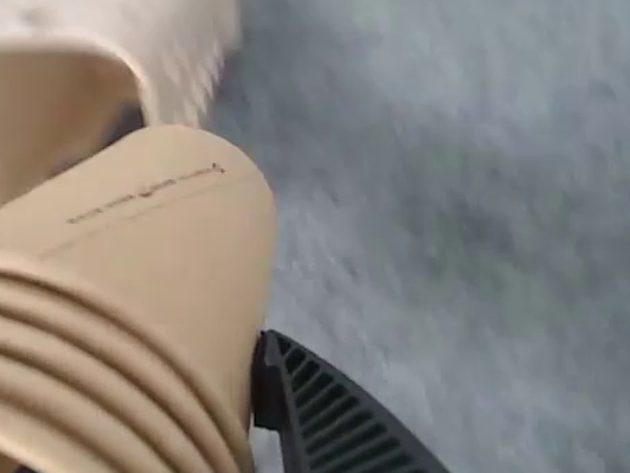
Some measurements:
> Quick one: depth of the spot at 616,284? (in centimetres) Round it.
about 30 centimeters
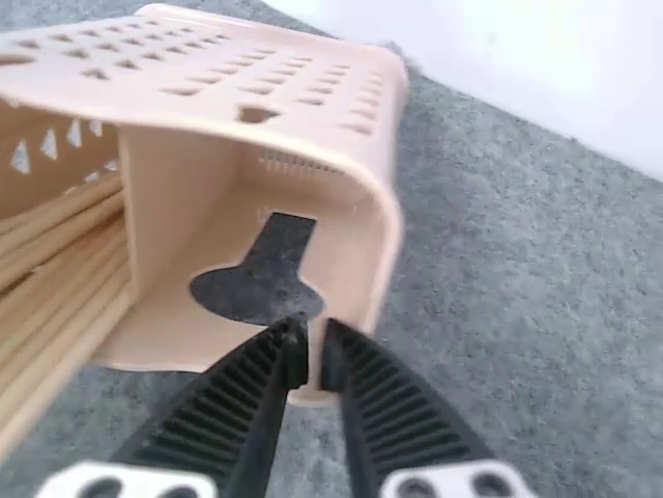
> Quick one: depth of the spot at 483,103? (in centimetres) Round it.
about 30 centimeters
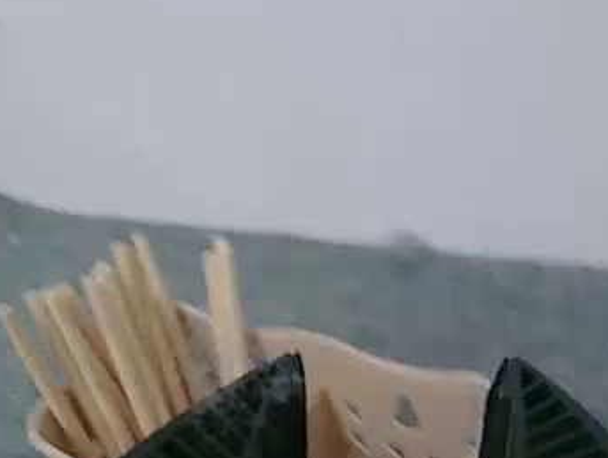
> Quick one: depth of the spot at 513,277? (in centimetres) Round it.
about 57 centimeters
